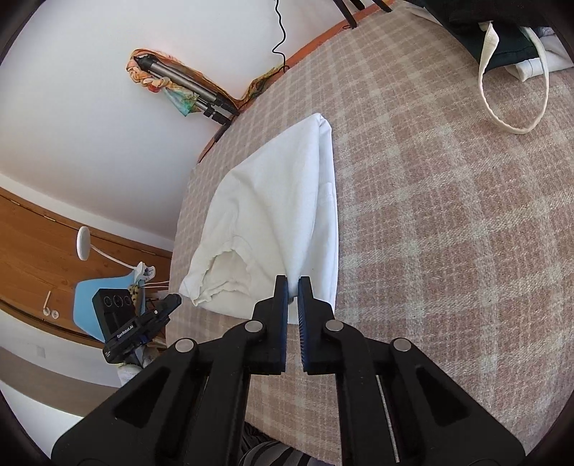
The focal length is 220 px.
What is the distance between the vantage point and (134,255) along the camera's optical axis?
4.677 ft

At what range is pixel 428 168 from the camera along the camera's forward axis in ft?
0.418

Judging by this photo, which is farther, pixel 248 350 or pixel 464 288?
pixel 464 288

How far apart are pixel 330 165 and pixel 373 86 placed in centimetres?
10.5

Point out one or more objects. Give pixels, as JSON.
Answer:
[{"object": "cream bag strap", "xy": [513, 100]}, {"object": "white garment", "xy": [280, 201]}]

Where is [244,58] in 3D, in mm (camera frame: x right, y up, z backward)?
(-101, 386, -395)

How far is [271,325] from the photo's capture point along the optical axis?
0.087m

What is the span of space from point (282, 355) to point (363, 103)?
0.222 m

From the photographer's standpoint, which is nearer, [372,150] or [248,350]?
[248,350]

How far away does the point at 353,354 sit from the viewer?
0.208 feet

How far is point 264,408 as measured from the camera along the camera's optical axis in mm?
169

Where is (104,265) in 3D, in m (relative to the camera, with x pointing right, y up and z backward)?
(-1.320, -0.283, -1.167)

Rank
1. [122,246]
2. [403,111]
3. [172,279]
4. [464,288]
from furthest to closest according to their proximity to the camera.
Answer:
[122,246]
[172,279]
[403,111]
[464,288]

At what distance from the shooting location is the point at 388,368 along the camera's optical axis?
0.061 m

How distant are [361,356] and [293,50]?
535mm

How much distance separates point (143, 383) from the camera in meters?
0.044

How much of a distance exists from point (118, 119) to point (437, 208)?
0.855 meters

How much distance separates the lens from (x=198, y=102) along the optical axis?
0.462 metres
